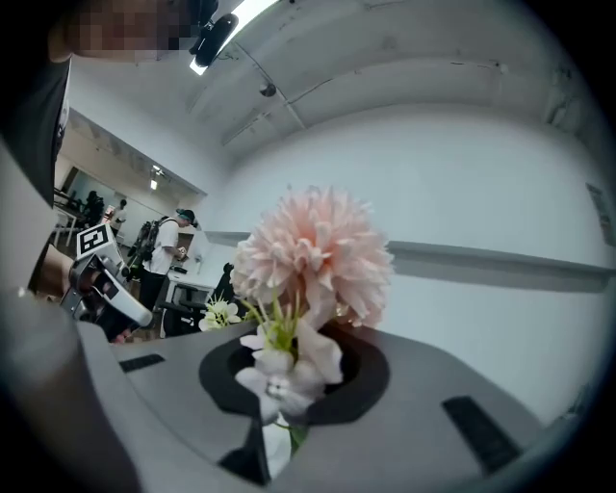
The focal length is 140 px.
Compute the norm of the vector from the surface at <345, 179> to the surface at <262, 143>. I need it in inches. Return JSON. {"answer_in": 73.9}
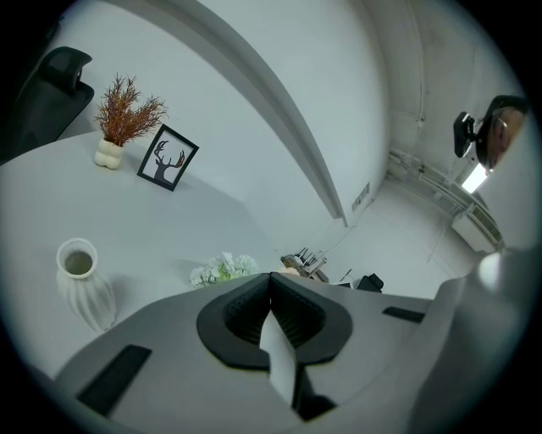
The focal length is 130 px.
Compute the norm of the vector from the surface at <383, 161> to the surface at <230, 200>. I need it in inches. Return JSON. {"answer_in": 104.0}
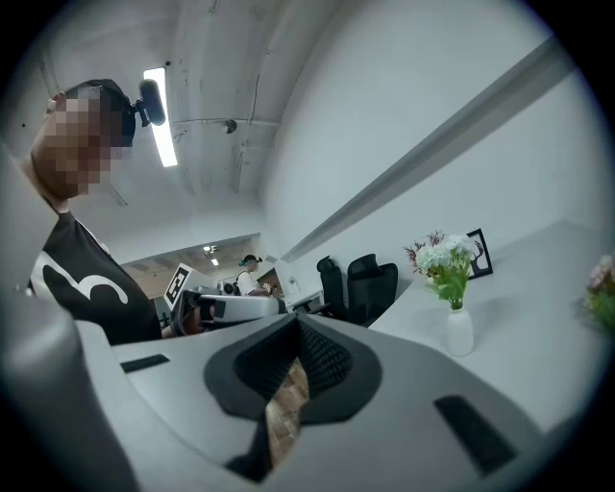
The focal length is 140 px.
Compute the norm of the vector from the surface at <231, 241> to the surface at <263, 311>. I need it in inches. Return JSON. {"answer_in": 114.9}
